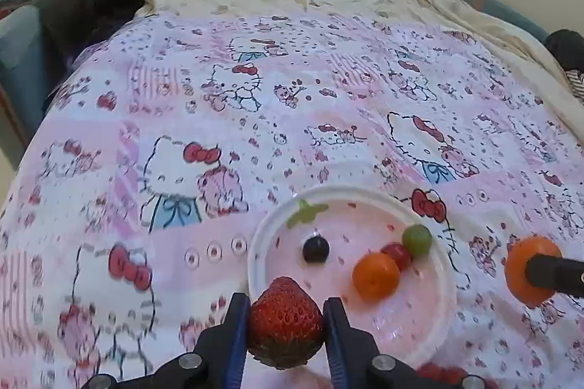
(1) Edge to edge, how wide is the smaller orange fruit at pixel column 375, row 275 in centimetres? Round it. Use a full sentence.
Solution: Measured across, the smaller orange fruit at pixel column 375, row 275 comes to 4 centimetres.
(2) Identify the one closer to the camera: the strawberry at pixel column 284, row 326 or the red fruit at pixel column 394, row 251. Use a full sentence.
Solution: The nearer to the camera, of the strawberry at pixel column 284, row 326 and the red fruit at pixel column 394, row 251, is the strawberry.
(3) Depth estimate for the smaller orange fruit at pixel column 375, row 275, please. I need it in centimetres. Round it. Use a full sentence.
Solution: The depth of the smaller orange fruit at pixel column 375, row 275 is 25 centimetres.
